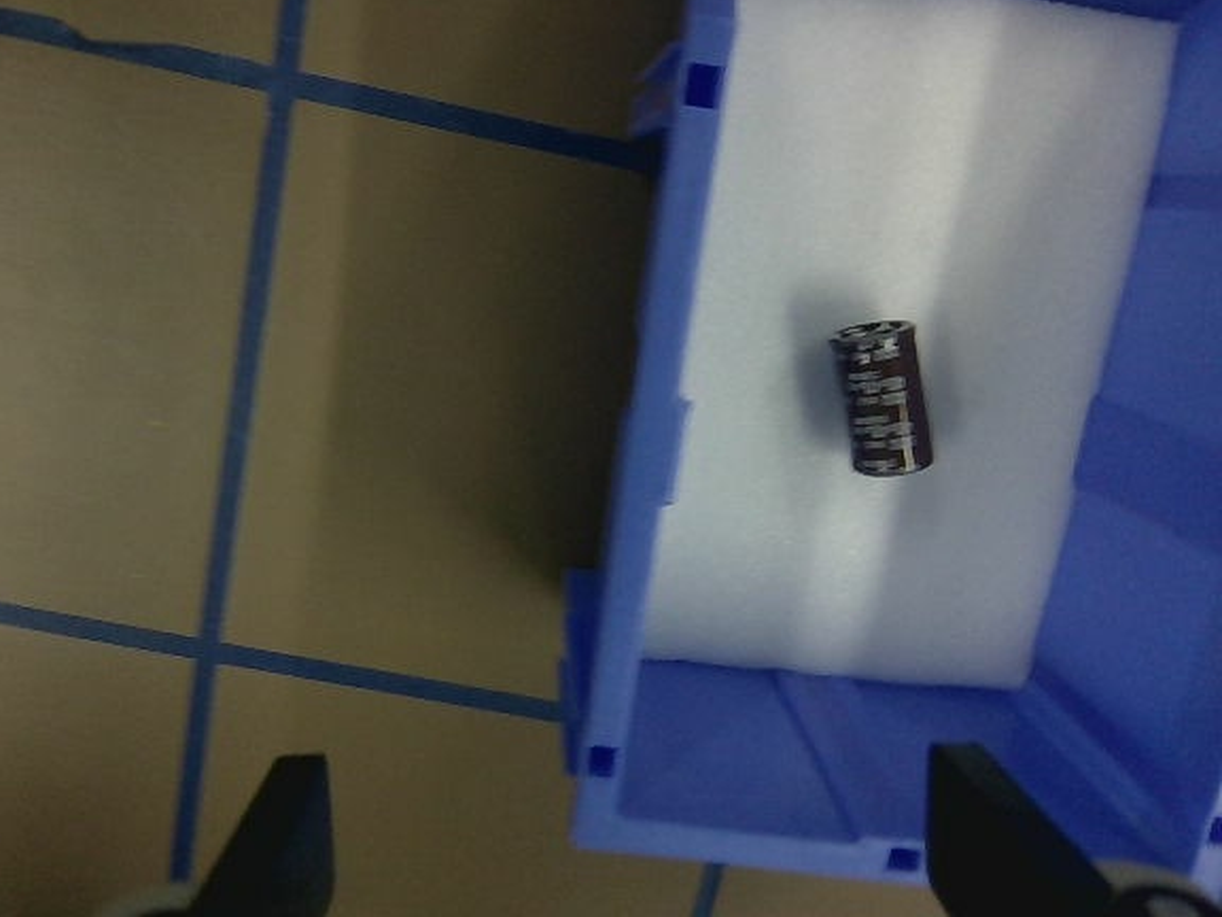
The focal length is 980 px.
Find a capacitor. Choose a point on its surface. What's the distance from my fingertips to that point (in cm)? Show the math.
Where the fingertips would meet: pixel (622, 769), depth ≈ 16.0 cm
Capacitor: pixel (875, 353), depth ≈ 36.6 cm
Forward = object depth - fingertip depth = 36.6 - 16.0 = 20.6 cm
Right of the fingertips ≈ 10.8 cm
Down from the fingertips ≈ -7.8 cm
Total distance = √(forward² + right² + down²) = √(20.6² + 10.8² + (-7.8)²) = 24.5 cm
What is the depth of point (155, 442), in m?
0.379
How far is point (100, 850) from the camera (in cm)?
42.8
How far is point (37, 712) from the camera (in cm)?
41.1
